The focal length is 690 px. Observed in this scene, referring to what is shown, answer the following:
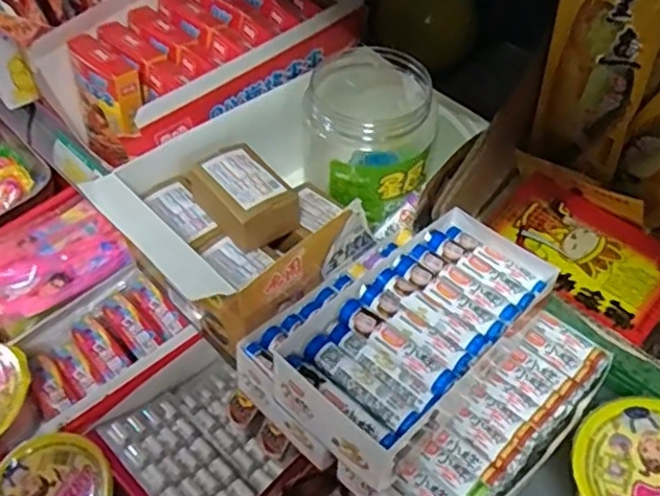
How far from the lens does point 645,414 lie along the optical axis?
0.400 meters

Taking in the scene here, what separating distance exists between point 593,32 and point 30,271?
51.1cm

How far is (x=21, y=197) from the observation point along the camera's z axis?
0.760 metres

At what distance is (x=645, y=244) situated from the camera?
51.7 cm

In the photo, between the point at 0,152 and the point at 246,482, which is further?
the point at 0,152

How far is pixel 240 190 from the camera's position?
1.480ft

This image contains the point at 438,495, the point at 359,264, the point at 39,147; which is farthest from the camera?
the point at 39,147

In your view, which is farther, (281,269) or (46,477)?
(46,477)

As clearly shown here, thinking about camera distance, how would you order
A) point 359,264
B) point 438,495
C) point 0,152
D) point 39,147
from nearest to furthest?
point 438,495 < point 359,264 < point 39,147 < point 0,152

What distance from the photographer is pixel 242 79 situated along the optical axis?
501 mm

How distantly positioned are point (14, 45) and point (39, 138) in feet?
0.351

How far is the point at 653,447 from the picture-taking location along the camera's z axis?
387 millimetres

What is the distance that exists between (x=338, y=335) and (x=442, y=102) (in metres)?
0.219

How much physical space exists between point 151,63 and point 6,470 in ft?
1.058

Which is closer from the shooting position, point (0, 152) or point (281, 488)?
point (281, 488)

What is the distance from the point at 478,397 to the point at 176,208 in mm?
238

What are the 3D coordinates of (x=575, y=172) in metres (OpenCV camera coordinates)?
(0.192, -0.059, 0.531)

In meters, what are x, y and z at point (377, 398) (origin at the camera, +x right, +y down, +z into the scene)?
(0.025, 0.080, 0.369)

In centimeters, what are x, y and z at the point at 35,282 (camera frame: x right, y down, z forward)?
(-26.9, 3.1, 63.3)

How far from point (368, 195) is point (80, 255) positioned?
312 mm

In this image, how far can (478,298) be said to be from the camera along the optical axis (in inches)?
16.02

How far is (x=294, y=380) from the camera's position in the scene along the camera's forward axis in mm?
368

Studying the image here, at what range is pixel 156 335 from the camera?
0.621m
